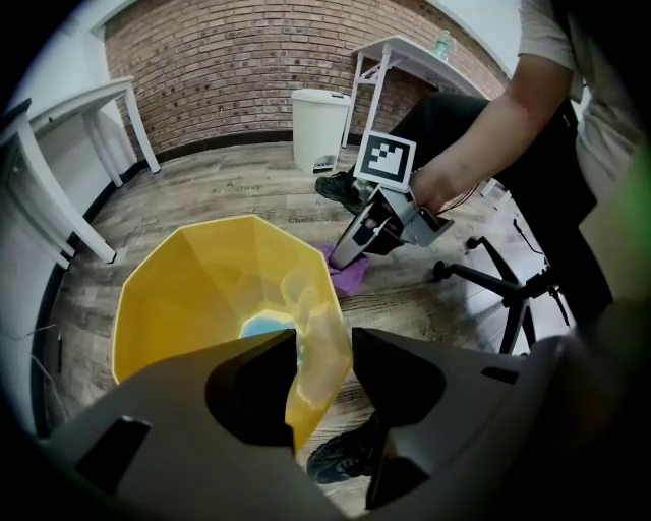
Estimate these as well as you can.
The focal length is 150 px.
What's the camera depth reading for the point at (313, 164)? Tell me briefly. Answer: The depth is 730 mm.
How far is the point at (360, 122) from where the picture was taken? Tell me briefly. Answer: Somewhere near 1015 mm.
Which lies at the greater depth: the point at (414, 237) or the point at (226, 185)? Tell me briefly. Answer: That would be the point at (226, 185).
